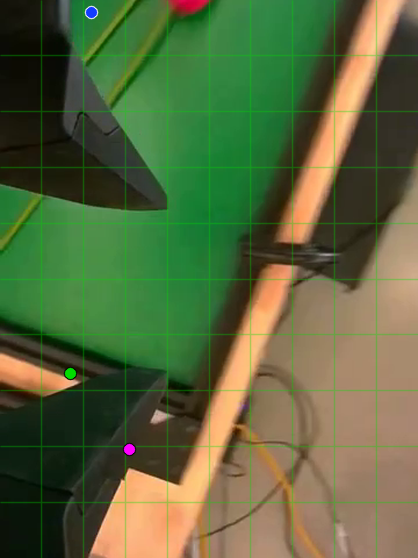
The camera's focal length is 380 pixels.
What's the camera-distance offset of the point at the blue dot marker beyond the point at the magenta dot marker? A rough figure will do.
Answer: Around 0.21 m
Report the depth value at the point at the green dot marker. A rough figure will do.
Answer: Around 0.33 m
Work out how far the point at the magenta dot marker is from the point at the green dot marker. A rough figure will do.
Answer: Around 0.27 m
